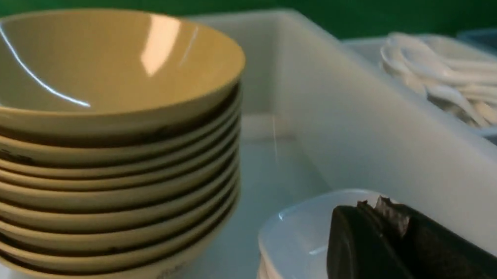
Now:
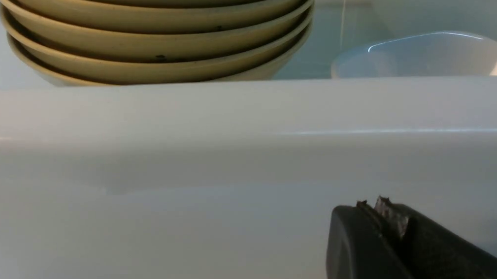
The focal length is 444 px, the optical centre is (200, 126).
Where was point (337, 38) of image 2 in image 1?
[268, 171]
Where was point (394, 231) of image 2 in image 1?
on the gripper
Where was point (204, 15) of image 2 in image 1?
[143, 213]
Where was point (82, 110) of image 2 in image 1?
out of view
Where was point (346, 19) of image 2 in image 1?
[274, 151]
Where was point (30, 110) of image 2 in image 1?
out of view
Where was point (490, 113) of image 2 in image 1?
out of view
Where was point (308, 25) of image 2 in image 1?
[232, 193]
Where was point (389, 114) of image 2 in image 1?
out of view
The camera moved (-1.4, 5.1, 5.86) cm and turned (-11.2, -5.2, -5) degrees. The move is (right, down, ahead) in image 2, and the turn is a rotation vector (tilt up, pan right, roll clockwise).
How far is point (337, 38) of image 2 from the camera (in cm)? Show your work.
In image 1: (268, 171)
Lens distortion: small
With the camera's turn undone = (268, 171) rotated by (11.2, 5.2, 5) degrees = (309, 92)
Parallax in y = 92 − 38 = 54 px
Pixels from centre = 92 − 126 = -34 px
Depth = (focal length × move down − pixels from centre × move ahead) ÷ parallax = (444 × 5.1 − (-34) × 5.86) ÷ 54 = (2264.4 − (-199.24)) ÷ 54 = 2463.64 ÷ 54 = 45.6 cm
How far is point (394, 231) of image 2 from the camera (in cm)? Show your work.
In image 1: it moves with the camera, so can't triangulate
Depth by eye ≈ 10.1 cm
